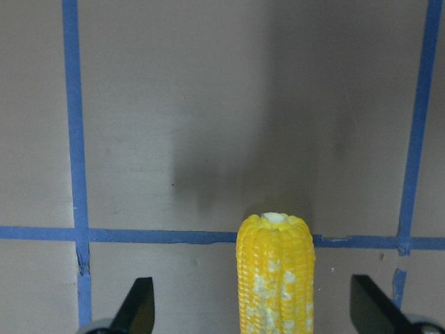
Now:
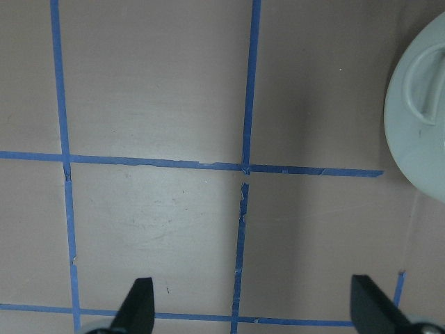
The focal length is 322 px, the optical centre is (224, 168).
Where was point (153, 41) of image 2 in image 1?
[252, 20]
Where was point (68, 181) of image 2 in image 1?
[84, 275]
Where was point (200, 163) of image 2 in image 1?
[324, 237]
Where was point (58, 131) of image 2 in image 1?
[68, 187]
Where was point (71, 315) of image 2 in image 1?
out of view
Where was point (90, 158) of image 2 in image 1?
[127, 235]
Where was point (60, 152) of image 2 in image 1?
[71, 225]
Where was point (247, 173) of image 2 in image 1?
[406, 253]
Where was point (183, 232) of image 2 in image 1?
out of view
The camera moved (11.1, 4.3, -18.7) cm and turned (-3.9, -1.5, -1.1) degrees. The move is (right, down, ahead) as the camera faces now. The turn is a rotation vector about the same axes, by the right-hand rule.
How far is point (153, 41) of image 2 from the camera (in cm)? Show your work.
Same point in image 1: (252, 20)
Lens distortion: small
Without the rotation = (252, 20) rotated by (3.9, 1.5, 1.1) degrees = (265, -7)
Disparity in x = 265 − 153 = 112 px
Pixels from centre = 265 − 224 = 41 px
Depth = (focal length × move right − pixels from centre × move ahead) / disparity = (322 × 11.1 − 41 × (-18.7)) / 112 = (3574.2 − (-766.7)) / 112 = 4340.9 / 112 = 38.8 cm
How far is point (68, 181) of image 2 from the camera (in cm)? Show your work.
Same point in image 1: (84, 275)
Lens distortion: small
Without the rotation = (84, 275) rotated by (3.9, 1.5, 1.1) degrees = (95, 248)
Disparity in y = 248 − 181 = 67 px
Pixels from centre = 248 − 168 = 80 px
Depth = (focal length × move down − pixels from centre × move ahead) / disparity = (322 × 4.3 − 80 × (-18.7)) / 67 = (1384.6 − (-1496)) / 67 = 2880.6 / 67 = 43.0 cm
